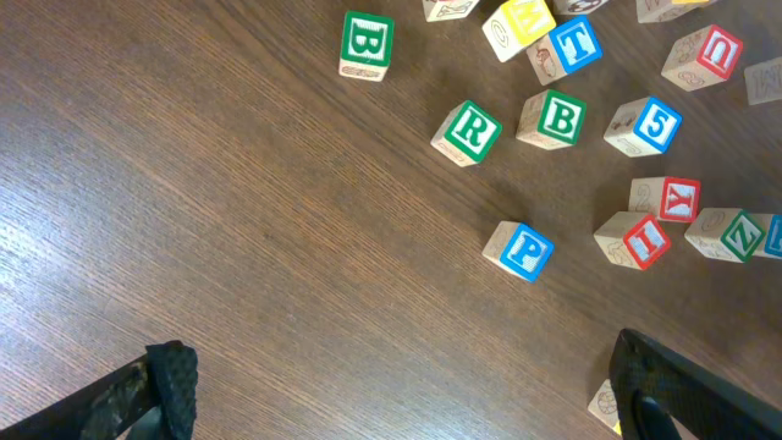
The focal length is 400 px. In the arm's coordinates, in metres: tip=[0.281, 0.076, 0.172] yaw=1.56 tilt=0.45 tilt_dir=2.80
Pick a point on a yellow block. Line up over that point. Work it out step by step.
Yellow block: pixel (522, 22)
Spot straight below the gripper: (349, 261)
Error right in the picture ≈ 0.109 m
Error up in the picture ≈ 0.158 m
Picture right, in the arm's axes = (cos(yaw), sin(yaw)) = (cos(1.56), sin(1.56)) = (0.011, 1.000)
Picture up, in the arm's axes = (-sin(yaw), cos(yaw)) = (-1.000, 0.011)
Move = error right × picture right + error up × picture up = 0.109 × (0.011, 1.000) + 0.158 × (-1.000, 0.011) = (-0.157, 0.111) m
New position = tip + move = (0.281, 0.076) + (-0.157, 0.111) = (0.124, 0.187) m
Distance to move = √((-0.157)² + 0.111²) = 0.192 m
Lined up before the move (within 0.02 m)? 0.192 ≥ 0.02, so no
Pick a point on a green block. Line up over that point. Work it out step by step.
Green block: pixel (473, 132)
Spot straight below the gripper: (349, 261)
Error right in the picture ≈ 0.077 m
Error up in the picture ≈ 0.086 m
Picture right, in the arm's axes = (cos(yaw), sin(yaw)) = (cos(1.56), sin(1.56)) = (0.011, 1.000)
Picture up, in the arm's axes = (-sin(yaw), cos(yaw)) = (-1.000, 0.011)
Move = error right × picture right + error up × picture up = 0.077 × (0.011, 1.000) + 0.086 × (-1.000, 0.011) = (-0.085, 0.078) m
New position = tip + move = (0.281, 0.076) + (-0.085, 0.078) = (0.196, 0.154) m
Distance to move = √((-0.085)² + 0.078²) = 0.115 m
Lined up before the move (within 0.02 m)? 0.115 ≥ 0.02, so no
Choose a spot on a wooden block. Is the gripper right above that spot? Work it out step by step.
Wooden block: pixel (701, 61)
Spot straight below the gripper: (349, 261)
Error right in the picture ≈ 0.246 m
Error up in the picture ≈ 0.143 m
Picture right, in the arm's axes = (cos(yaw), sin(yaw)) = (cos(1.56), sin(1.56)) = (0.011, 1.000)
Picture up, in the arm's axes = (-sin(yaw), cos(yaw)) = (-1.000, 0.011)
Move = error right × picture right + error up × picture up = 0.246 × (0.011, 1.000) + 0.143 × (-1.000, 0.011) = (-0.140, 0.248) m
New position = tip + move = (0.281, 0.076) + (-0.140, 0.248) = (0.141, 0.324) m
Distance to move = √((-0.140)² + 0.248²) = 0.285 m
Lined up (within 0.02 m)? 0.285 ≥ 0.02, so no
